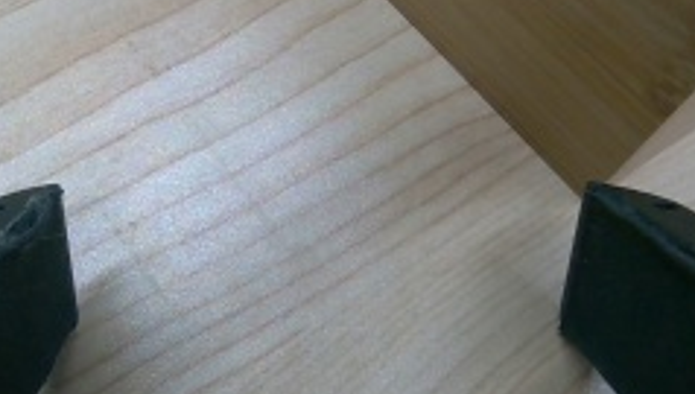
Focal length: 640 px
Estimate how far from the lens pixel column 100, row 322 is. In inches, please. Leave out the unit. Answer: 3.7
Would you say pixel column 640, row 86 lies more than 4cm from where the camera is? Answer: yes
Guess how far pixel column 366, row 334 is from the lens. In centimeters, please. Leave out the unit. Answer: 9.9
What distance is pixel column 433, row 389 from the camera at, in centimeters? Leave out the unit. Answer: 9.6
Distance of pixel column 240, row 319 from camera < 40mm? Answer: no
